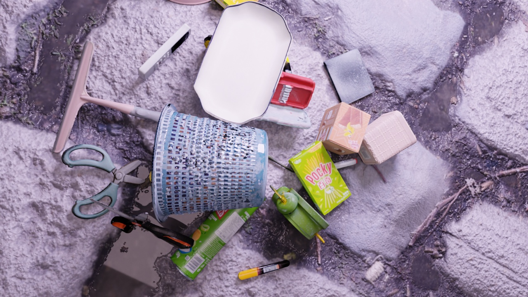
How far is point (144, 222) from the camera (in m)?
0.70
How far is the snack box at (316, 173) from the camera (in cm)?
88.2
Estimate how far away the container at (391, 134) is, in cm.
90.8
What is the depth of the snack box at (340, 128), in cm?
88.2
